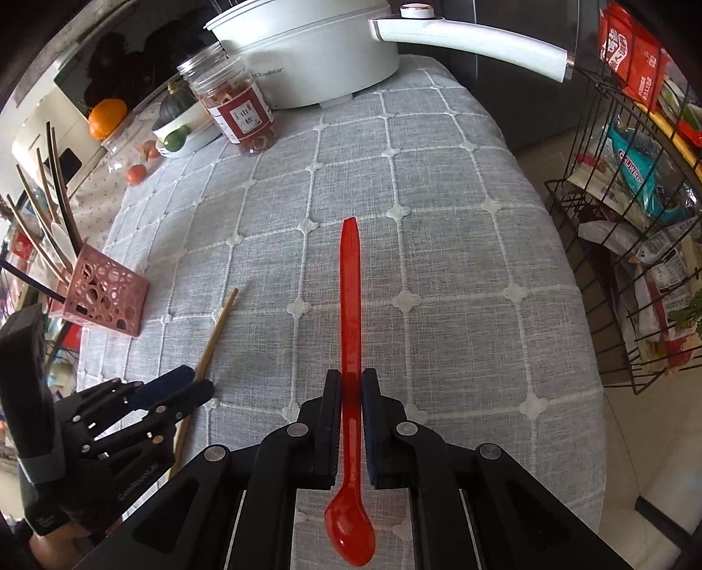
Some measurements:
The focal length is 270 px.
> Depth check: is the red plastic spoon at (349, 298) in front of the point at (374, 329) from the camera's point of view? (yes/no)
yes
> Tell me the distance between the camera and the point at (324, 243). Use m.
Roughly 0.195m.
> How far is the point at (382, 358) from where the picture was taken, in m?
Depth: 0.157m.
> Which is farther out, the point at (243, 187) or the point at (228, 293)?
The more distant is the point at (243, 187).
> Verify: the point at (329, 198) has smaller depth from the camera than the point at (526, 456). (yes/no)
no
